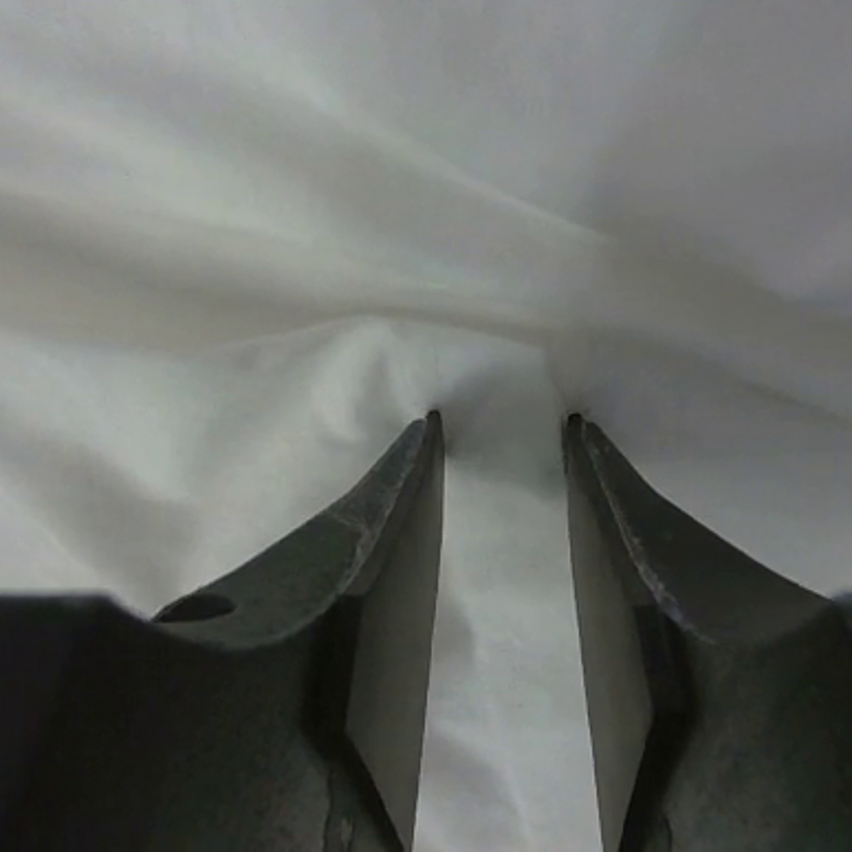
need to line the fingers up with the white cloth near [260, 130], which way, left or right?
Answer: That's left.
How much farther forward along the gripper's pointing direction is the white cloth than the fingertips?
Answer: Around 1.1 in forward.
